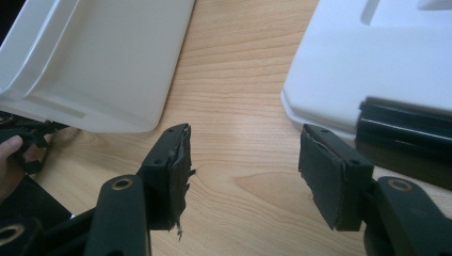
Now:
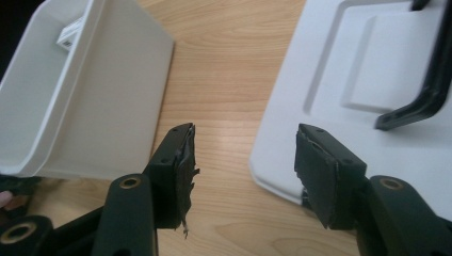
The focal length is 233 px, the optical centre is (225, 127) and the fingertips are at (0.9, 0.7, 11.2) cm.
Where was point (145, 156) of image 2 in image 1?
[162, 100]
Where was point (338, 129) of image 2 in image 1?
[410, 36]
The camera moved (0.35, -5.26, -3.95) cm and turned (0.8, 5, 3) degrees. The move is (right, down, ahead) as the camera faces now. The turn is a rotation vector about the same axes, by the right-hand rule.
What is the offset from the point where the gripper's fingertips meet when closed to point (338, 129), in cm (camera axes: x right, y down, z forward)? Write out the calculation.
Same point in image 1: (410, 36)
Lens distortion: small
Corrected for the turn = (410, 36) rotated by (-0.8, -5, -3) degrees = (374, 37)
Shift in y = 37 - 129 = -92 px
Pixels from centre = 37 - 127 = -90 px
Depth = (focal length · move down - pixels from centre · move ahead) / shift = (233 · (-5.26) - (-90) · (-3.95)) / (-92) = (-1225.58 - 355.5) / (-92) = -1581.08 / (-92) = 17.2 cm
Right of the camera = (x - centre x) · depth / focal length = (338 - 225) · 17.2 / 233 = 8.3 cm
Down from the camera = (y - centre y) · depth / focal length = (129 - 127) · 17.2 / 233 = 0.1 cm
From the fingertips = (right, down, depth) - fingertips = (8.3, 0.1, 17.2) - (0.9, 0.7, 11.2) = (7.4, -0.6, 6.0) cm
Would closing now pinch that exact spot? no
